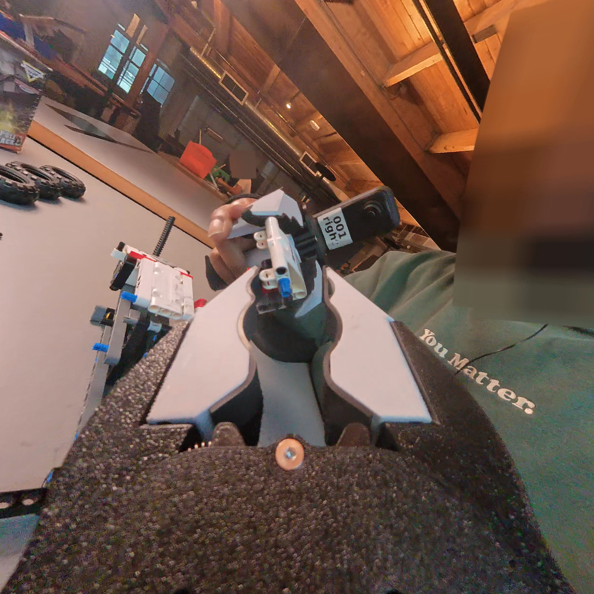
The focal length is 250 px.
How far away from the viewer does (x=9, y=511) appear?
0.108 metres

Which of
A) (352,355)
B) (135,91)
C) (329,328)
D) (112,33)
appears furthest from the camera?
(135,91)

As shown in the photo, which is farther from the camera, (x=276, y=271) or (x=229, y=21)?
(x=229, y=21)

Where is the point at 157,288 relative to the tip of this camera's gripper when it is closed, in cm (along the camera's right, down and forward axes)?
(-10.3, 0.8, 3.2)

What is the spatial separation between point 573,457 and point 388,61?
4713 mm

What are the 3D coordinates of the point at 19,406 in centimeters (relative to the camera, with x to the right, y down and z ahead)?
(-16.3, 6.4, 14.6)

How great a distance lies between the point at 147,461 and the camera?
0.178 ft

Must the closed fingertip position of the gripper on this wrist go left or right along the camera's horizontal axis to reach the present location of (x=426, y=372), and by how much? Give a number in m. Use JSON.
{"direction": "right", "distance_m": 0.039}

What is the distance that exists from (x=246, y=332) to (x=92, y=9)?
5640 mm

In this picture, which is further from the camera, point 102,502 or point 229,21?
point 229,21

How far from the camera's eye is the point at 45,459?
135 millimetres

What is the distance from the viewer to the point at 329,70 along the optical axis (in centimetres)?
330.3

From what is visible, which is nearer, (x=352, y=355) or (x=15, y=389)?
(x=352, y=355)

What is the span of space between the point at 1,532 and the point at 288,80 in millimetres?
6336

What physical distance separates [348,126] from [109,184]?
13.070 feet

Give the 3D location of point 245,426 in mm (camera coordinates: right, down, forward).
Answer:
(-50, 124, 240)

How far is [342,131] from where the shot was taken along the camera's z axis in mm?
3658

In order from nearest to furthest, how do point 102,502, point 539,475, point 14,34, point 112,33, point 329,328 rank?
point 102,502 → point 329,328 → point 539,475 → point 14,34 → point 112,33

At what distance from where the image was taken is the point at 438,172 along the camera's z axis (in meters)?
4.261

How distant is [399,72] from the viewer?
3.116 m

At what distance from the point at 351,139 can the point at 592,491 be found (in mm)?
4372

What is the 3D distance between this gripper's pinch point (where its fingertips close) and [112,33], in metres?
5.775

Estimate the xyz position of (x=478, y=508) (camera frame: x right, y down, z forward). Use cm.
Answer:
(3.5, 4.1, 4.8)

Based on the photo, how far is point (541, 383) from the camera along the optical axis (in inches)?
8.74

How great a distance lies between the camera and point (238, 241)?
0.761 feet

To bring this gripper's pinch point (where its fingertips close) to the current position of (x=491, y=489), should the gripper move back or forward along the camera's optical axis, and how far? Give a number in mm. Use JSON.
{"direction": "back", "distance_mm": 102}

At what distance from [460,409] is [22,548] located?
18.5 cm
